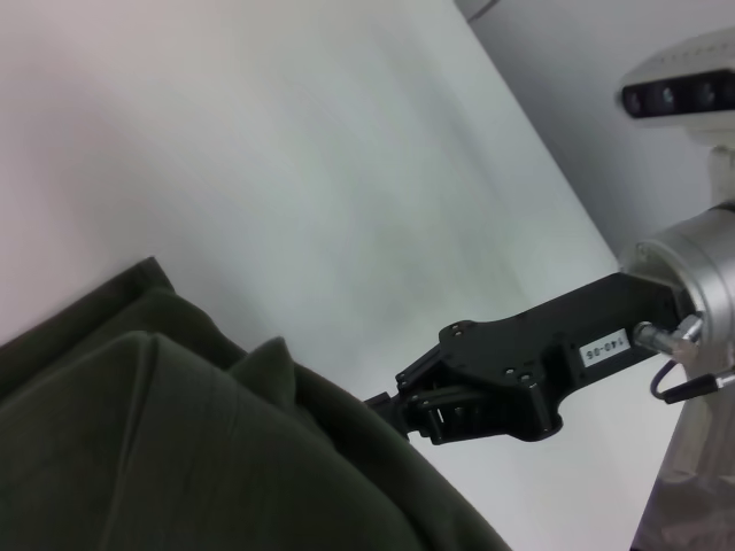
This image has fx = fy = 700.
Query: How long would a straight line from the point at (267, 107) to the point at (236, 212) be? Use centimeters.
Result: 8.3
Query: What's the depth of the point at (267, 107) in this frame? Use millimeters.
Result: 422
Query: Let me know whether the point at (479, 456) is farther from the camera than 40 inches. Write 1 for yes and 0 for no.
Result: 0
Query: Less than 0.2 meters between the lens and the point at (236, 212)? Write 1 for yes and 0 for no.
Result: 0
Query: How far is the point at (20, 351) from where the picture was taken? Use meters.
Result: 0.279
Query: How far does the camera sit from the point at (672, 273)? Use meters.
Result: 0.296
